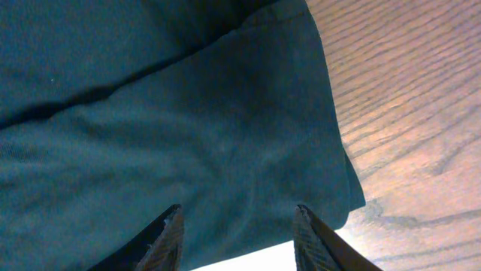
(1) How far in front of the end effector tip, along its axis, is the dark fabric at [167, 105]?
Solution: approx. 0.073 m
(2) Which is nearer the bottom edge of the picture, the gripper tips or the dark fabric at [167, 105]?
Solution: the gripper tips
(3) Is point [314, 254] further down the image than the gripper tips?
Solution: yes
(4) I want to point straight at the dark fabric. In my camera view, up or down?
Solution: up
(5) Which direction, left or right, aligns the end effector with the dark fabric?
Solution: left
